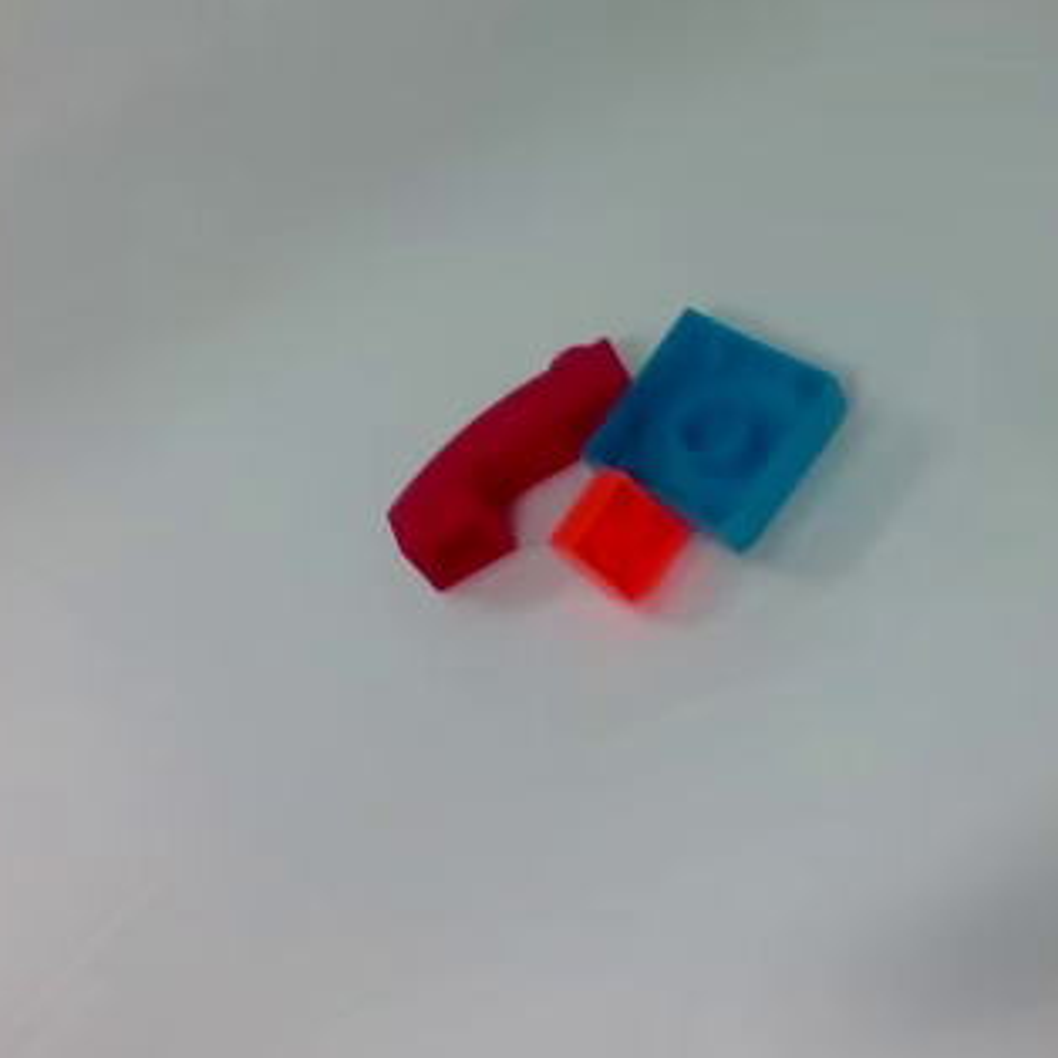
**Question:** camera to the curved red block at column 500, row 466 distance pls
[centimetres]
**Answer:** 34.5 cm.

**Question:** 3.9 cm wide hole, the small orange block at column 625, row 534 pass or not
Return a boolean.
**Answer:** True

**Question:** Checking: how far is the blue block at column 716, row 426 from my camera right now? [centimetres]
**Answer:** 33.6 cm.

